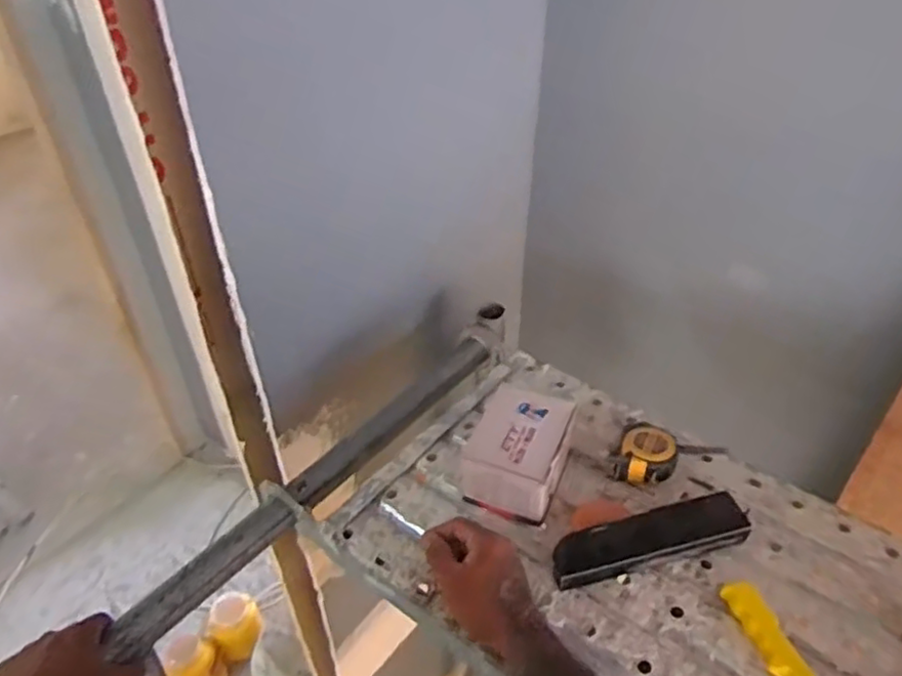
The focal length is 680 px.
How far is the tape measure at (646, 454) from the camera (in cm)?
79.8
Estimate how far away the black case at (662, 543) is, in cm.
71.1
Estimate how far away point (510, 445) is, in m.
0.73
